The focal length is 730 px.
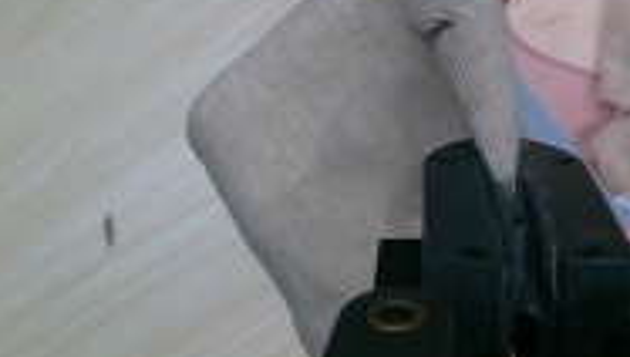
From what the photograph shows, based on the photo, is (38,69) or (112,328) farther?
(38,69)

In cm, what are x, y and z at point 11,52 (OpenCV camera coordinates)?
(-14.8, -6.3, 39.1)

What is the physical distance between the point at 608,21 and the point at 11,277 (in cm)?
30.5

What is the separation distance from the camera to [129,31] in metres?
0.378

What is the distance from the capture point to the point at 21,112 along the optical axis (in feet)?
1.265

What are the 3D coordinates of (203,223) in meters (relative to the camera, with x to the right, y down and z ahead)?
(-0.050, 0.021, 0.357)

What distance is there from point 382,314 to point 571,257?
0.022 metres

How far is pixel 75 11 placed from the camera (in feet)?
1.266

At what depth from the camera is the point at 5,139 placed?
0.386 meters

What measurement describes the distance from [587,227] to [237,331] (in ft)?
0.919

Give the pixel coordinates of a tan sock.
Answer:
[352,122]

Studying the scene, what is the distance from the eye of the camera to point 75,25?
1.263 feet

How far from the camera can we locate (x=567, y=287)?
0.077 metres

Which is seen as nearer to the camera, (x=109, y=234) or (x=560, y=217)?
(x=560, y=217)

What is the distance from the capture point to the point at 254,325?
346 millimetres

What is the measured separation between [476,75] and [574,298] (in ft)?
0.134

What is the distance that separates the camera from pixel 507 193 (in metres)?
0.102
